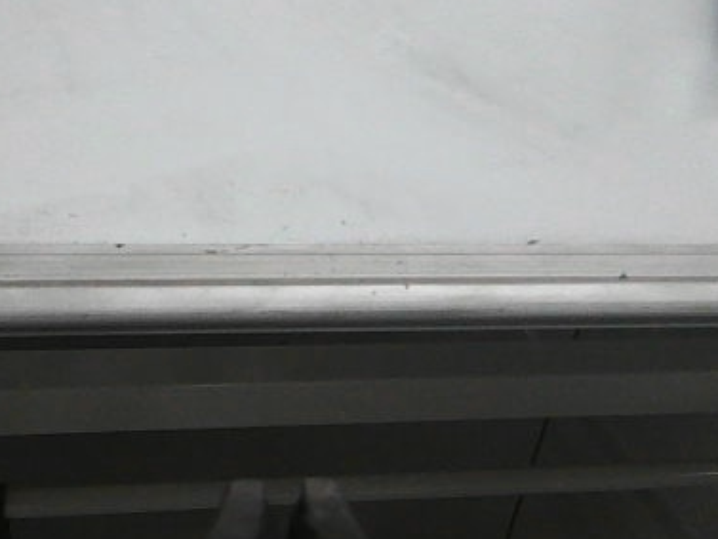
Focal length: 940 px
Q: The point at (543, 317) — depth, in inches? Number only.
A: 9.7
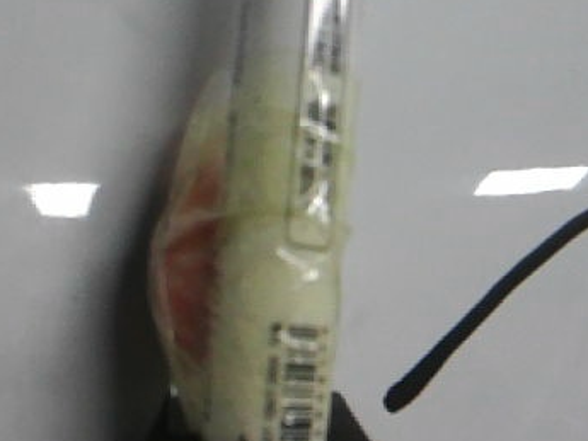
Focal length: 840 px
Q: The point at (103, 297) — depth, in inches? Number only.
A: 4.5
